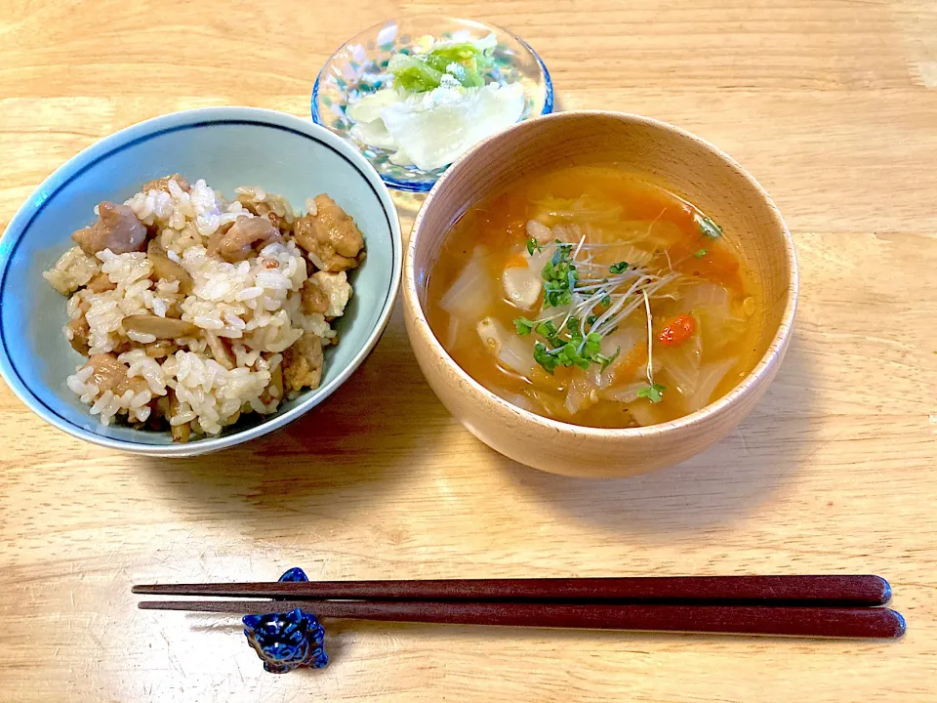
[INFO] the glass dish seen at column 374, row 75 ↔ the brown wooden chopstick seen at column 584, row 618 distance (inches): 10
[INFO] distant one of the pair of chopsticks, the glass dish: glass dish
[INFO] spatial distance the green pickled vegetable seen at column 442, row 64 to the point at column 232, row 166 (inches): 4
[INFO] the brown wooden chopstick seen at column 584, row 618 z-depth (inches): 11
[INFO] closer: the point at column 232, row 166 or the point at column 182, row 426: point at column 182, row 426
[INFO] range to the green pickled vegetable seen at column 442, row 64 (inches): 16
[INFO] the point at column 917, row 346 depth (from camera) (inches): 13
